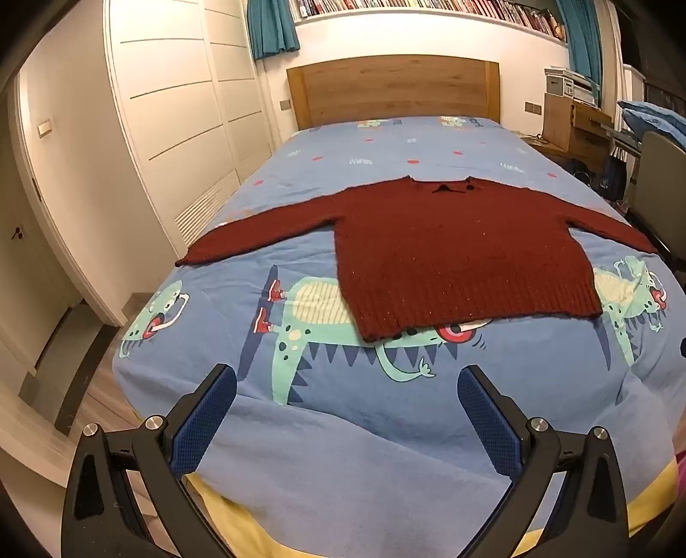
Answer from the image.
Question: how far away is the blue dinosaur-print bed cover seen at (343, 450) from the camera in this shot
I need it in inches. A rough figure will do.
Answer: 9 in

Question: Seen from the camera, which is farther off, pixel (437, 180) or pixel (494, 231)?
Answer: pixel (437, 180)

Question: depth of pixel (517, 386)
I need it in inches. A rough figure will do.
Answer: 10 in

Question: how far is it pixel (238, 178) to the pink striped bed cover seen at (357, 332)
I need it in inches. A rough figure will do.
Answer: pink striped bed cover not found

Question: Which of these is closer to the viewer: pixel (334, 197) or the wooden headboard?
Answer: pixel (334, 197)

